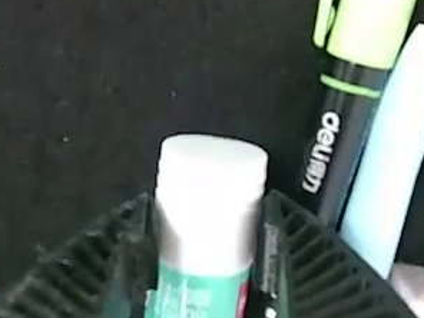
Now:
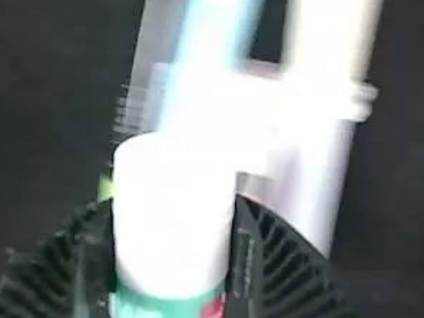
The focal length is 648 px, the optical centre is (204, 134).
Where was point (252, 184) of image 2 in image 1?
out of view
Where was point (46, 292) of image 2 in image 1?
on the gripper
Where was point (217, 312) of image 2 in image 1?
moved
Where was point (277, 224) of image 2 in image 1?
on the gripper
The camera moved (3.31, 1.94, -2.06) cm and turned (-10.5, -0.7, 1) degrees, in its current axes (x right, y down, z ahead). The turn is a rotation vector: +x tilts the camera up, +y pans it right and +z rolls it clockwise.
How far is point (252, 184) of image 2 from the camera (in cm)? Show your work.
In image 1: out of view, so can't triangulate
Depth ≈ 17.1 cm
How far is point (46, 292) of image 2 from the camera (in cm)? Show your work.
In image 1: it moves with the camera, so can't triangulate
Depth ≈ 10.3 cm
